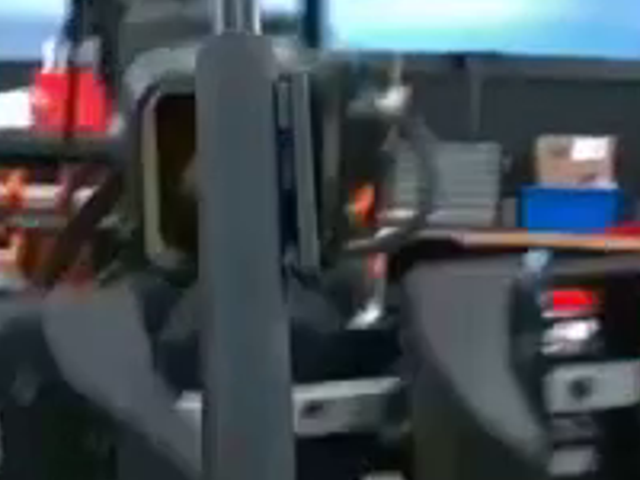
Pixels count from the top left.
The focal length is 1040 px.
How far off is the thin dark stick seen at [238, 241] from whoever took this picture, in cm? 10.9
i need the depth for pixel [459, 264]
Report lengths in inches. 9.1
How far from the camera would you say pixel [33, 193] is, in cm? 226.1
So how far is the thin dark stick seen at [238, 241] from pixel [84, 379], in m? 0.085
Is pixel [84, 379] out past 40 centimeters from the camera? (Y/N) N
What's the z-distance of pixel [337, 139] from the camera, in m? 0.259
